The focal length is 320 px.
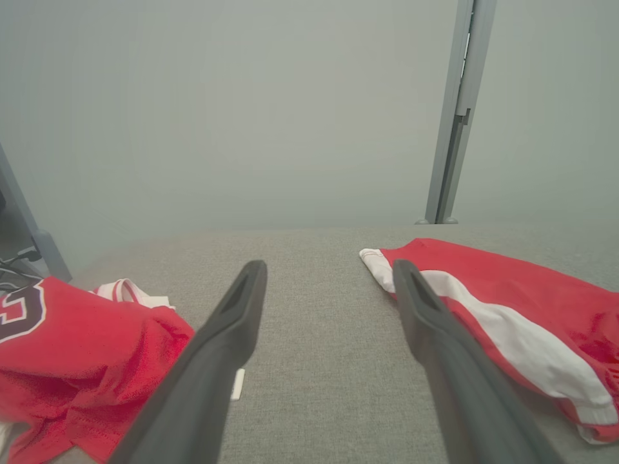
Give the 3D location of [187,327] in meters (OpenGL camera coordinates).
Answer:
(-0.101, -0.080, -0.268)

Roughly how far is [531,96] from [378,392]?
0.723 metres

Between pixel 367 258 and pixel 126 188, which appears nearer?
pixel 367 258

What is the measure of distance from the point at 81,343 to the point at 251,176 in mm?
551

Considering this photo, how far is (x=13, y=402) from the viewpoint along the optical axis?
21.1 cm

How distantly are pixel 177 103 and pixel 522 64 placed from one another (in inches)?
27.79

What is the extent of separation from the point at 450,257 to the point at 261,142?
1.603 feet

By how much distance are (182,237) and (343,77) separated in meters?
0.436

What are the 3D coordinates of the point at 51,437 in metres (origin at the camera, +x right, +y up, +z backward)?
(-0.174, -0.138, -0.210)

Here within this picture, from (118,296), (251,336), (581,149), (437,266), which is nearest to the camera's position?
(251,336)

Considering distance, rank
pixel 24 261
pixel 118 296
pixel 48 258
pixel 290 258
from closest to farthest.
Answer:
pixel 118 296 → pixel 290 258 → pixel 48 258 → pixel 24 261

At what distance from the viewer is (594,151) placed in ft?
2.249

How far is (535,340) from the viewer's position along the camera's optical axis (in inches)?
7.47

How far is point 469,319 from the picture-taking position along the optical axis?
21.0 centimetres

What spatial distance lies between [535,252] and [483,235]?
0.232ft

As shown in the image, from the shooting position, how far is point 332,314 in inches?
11.81

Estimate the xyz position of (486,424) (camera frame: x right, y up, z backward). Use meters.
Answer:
(0.031, -0.034, -0.051)

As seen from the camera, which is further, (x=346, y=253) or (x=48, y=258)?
(x=48, y=258)

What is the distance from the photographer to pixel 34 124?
682 millimetres

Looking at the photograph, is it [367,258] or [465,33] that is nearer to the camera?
[367,258]

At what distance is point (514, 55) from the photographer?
2.005 feet

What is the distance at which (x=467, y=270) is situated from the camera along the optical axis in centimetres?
32.3

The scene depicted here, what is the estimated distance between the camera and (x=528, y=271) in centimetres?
30.4
